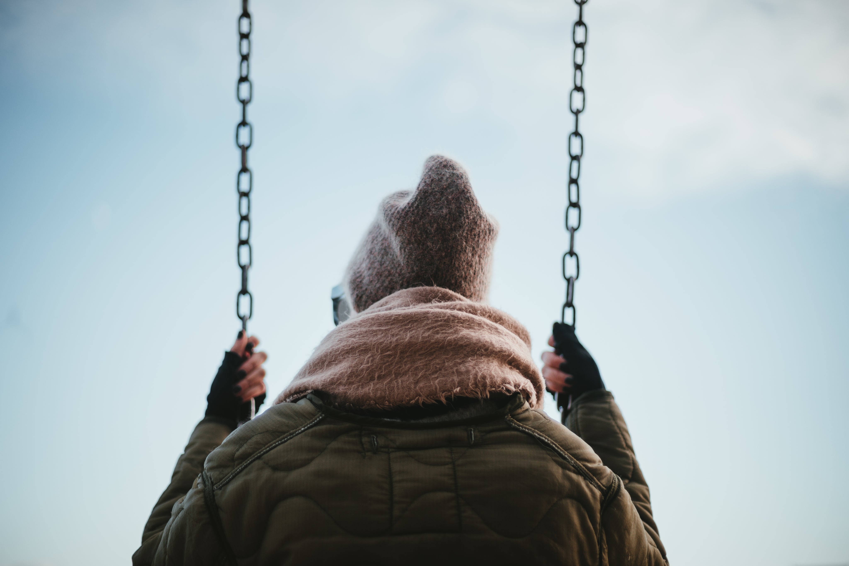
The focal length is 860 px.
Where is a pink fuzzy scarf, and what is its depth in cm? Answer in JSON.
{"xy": [419, 353], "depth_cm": 103.4}
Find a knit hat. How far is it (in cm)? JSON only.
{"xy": [426, 240], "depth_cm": 117.9}
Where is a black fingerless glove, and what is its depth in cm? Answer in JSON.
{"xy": [576, 363], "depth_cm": 130.9}
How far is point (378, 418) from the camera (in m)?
0.966
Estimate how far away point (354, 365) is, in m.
1.025
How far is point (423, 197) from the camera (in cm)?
120.4
